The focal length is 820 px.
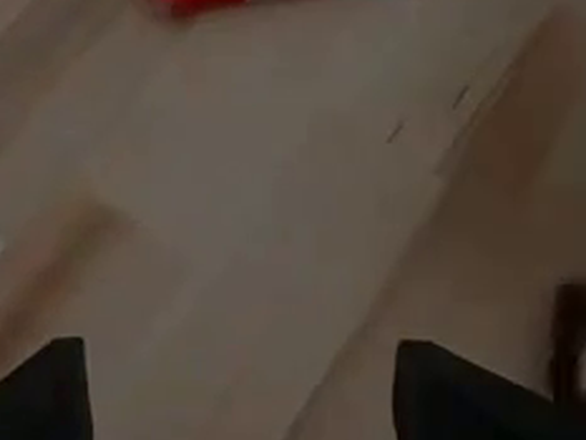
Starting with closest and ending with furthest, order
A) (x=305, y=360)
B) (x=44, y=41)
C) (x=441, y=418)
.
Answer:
(x=441, y=418)
(x=305, y=360)
(x=44, y=41)

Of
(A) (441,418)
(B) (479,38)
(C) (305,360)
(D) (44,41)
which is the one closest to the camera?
(A) (441,418)

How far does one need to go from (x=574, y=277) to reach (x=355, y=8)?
4.21 inches

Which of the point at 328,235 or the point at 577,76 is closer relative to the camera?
the point at 328,235

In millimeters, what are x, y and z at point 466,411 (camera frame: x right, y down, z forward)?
(18, 20, 88)

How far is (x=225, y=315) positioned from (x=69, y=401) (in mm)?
139

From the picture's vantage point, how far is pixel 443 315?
0.237m

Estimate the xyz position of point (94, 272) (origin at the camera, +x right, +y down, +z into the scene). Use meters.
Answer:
(-0.056, 0.015, 0.226)

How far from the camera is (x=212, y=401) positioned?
0.716ft

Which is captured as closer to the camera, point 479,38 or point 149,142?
point 149,142

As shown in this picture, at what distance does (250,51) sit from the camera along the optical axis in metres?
0.259

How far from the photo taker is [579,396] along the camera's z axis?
22.6 cm

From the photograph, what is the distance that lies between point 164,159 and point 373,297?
0.073 meters

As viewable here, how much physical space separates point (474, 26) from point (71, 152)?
0.135 metres

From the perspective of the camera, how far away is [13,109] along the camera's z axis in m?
0.240

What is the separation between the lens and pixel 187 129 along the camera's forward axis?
0.246 m

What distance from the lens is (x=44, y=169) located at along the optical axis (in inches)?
9.22

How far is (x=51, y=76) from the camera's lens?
24.6 cm

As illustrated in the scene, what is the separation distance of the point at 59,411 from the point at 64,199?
0.158m

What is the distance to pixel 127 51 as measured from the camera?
25.2 centimetres

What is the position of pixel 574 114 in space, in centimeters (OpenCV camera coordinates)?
(8.6, -3.3, 26.8)

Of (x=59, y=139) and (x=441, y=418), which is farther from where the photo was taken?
(x=59, y=139)
